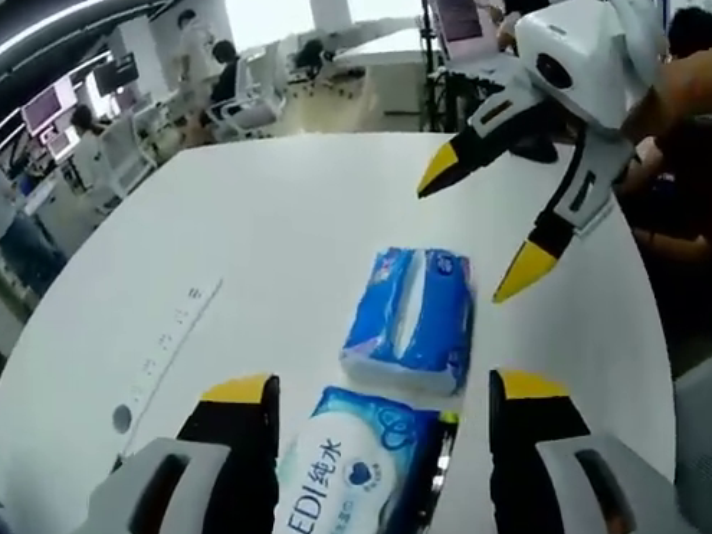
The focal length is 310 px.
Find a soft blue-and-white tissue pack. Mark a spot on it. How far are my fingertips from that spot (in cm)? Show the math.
Where the fingertips would meet: pixel (371, 360), depth ~ 12.4 cm
Soft blue-and-white tissue pack: pixel (410, 333), depth ~ 23.2 cm
Ahead = object depth - fingertip depth = 23.2 - 12.4 = 10.8 cm
Right of the fingertips ~ 2.9 cm
Down from the fingertips ~ 2.0 cm
Straight-line distance = sqrt(ahead**2 + right**2 + down**2) = sqrt(10.8**2 + 2.9**2 + 2.0**2) = 11.4 cm
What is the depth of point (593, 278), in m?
0.299
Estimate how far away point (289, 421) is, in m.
0.237
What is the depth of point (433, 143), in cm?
58.0
